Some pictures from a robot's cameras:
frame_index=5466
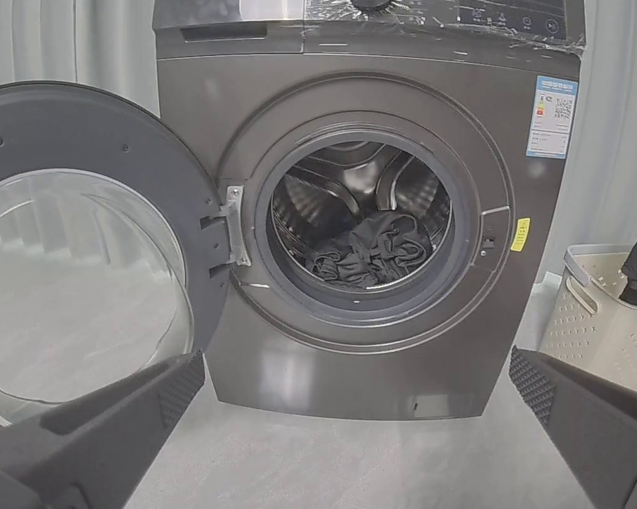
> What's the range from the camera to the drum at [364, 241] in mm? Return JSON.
{"answer_mm": 682}
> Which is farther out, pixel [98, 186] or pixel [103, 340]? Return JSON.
{"answer": "pixel [103, 340]"}
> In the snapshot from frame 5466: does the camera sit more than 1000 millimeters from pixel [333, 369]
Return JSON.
{"answer": false}
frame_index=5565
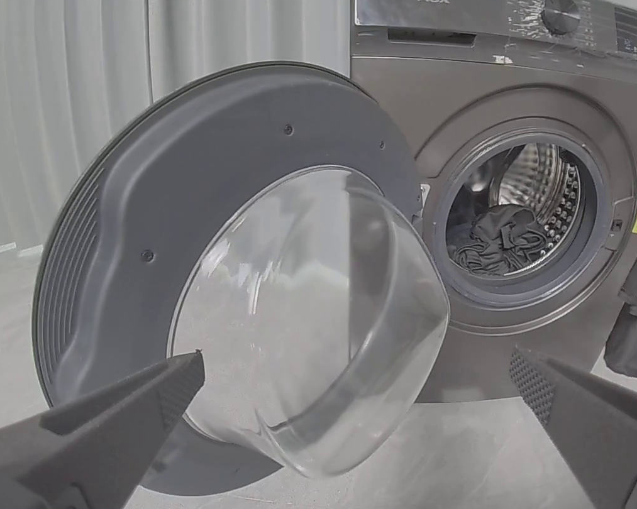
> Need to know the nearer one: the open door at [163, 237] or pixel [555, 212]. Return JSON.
{"answer": "open door at [163, 237]"}
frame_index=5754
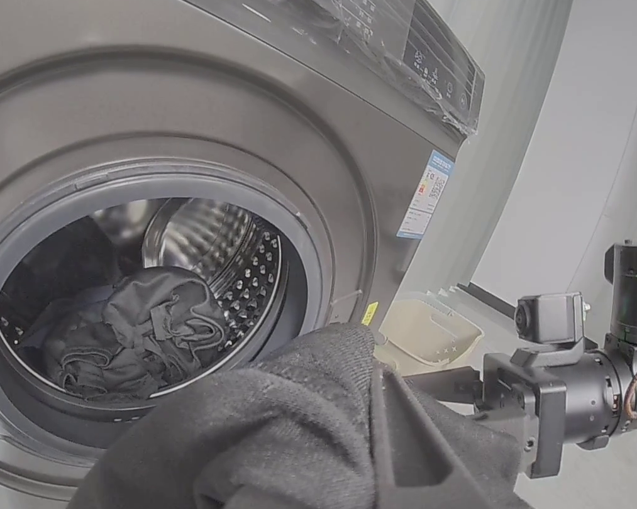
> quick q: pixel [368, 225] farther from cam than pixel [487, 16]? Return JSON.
{"answer": false}
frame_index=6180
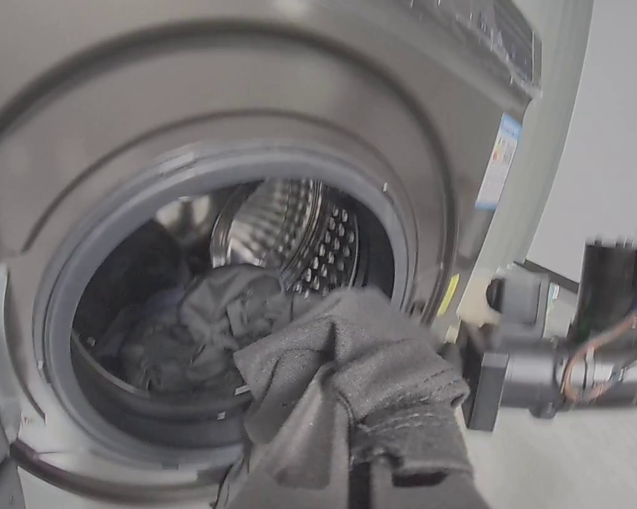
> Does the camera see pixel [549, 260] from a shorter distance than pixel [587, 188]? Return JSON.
{"answer": false}
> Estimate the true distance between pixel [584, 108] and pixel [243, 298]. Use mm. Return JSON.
{"answer_mm": 2584}
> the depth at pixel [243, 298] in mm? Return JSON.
{"answer_mm": 463}
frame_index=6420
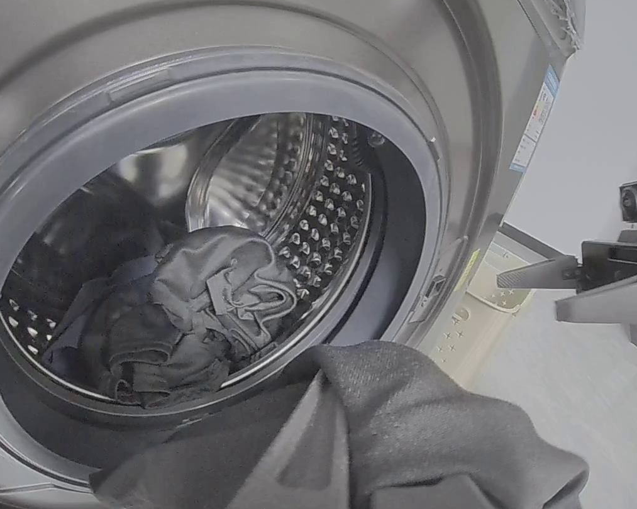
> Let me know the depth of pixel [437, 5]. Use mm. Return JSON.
{"answer_mm": 128}
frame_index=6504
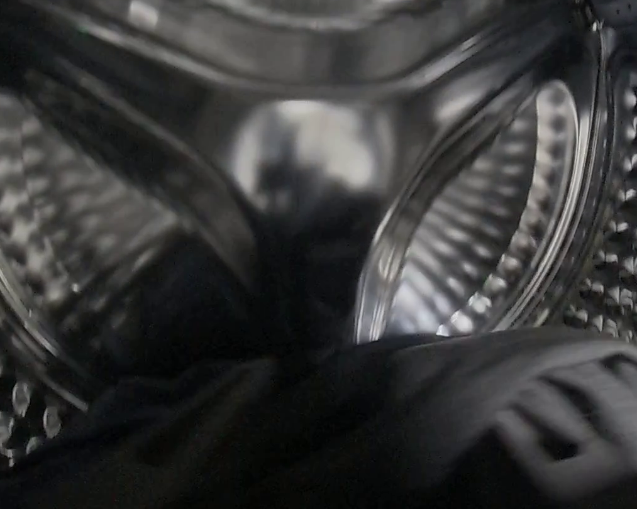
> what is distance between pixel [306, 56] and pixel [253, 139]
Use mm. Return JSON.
{"answer_mm": 49}
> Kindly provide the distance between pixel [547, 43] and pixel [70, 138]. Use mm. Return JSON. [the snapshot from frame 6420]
{"answer_mm": 329}
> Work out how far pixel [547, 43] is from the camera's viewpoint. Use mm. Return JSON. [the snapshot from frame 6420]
{"answer_mm": 199}
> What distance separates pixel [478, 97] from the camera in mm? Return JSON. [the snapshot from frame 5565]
{"answer_mm": 384}
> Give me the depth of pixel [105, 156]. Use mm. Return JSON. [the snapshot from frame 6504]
{"answer_mm": 157}
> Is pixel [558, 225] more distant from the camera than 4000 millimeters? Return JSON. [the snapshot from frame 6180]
{"answer": false}
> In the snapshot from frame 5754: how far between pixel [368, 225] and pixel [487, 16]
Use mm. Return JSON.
{"answer_mm": 1449}
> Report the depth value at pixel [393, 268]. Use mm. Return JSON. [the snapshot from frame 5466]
{"answer_mm": 682}
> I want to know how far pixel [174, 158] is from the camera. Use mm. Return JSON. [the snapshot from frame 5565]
{"answer_mm": 176}
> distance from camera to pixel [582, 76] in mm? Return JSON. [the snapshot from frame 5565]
{"answer_mm": 335}
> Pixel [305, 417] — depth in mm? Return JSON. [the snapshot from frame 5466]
{"answer_mm": 723}
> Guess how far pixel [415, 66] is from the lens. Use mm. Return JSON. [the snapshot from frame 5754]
{"answer_mm": 254}
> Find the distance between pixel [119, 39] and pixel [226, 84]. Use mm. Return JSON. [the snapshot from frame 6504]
{"answer_mm": 65}
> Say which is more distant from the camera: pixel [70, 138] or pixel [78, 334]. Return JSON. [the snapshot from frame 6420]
{"answer": "pixel [78, 334]"}
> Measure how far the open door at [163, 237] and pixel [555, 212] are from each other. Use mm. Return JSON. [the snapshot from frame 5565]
{"answer_mm": 742}
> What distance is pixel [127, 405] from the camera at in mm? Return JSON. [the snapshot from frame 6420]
{"answer_mm": 256}
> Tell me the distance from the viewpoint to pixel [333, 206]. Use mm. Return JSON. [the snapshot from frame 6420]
{"answer_mm": 382}
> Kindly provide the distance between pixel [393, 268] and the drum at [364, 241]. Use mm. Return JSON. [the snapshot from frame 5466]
{"answer_mm": 84}
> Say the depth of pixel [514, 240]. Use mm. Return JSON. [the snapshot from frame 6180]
{"answer_mm": 1973}
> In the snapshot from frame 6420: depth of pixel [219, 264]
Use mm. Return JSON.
{"answer_mm": 381}
